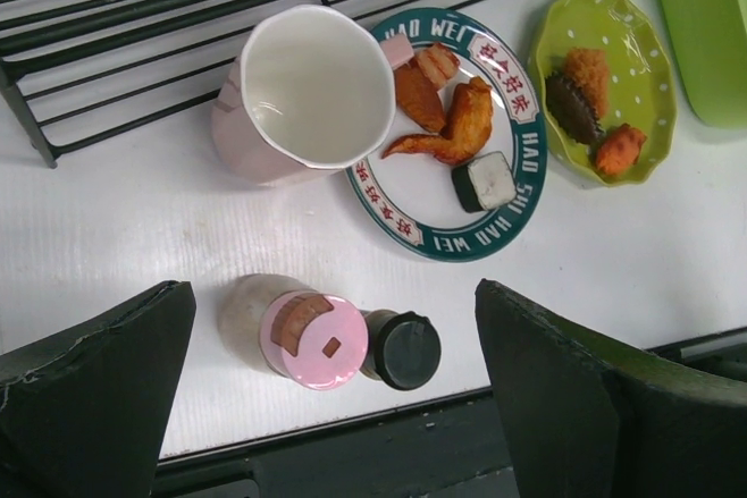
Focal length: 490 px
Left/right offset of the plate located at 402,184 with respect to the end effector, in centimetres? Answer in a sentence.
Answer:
Measured sideways from the fingers, the position of the plate located at 402,184 is 5.1 centimetres right.
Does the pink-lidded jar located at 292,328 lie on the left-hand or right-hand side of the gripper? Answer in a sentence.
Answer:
Aligning the TCP with the pink-lidded jar located at 292,328 requires a shift to the left.
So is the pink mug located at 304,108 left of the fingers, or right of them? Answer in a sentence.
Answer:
To bring the tool in line with the pink mug located at 304,108, nudge it left.
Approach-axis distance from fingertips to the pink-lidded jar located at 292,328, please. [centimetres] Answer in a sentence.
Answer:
The approach-axis offset between the TCP and the pink-lidded jar located at 292,328 is 3.4 centimetres.
